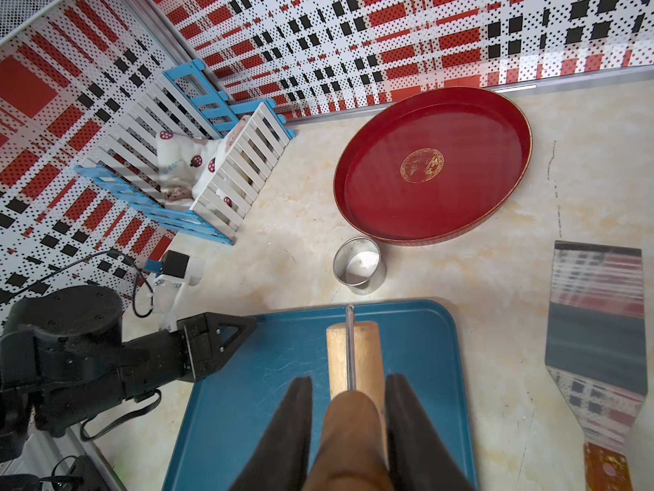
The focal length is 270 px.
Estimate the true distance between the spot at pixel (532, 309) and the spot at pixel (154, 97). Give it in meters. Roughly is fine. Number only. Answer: 0.85
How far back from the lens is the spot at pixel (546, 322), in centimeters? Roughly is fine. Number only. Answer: 27
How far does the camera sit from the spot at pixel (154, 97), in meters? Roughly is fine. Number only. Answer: 0.68
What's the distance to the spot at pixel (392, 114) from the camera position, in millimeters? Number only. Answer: 525
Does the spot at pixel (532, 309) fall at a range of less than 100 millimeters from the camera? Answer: no
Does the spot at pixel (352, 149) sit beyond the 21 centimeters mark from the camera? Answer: yes
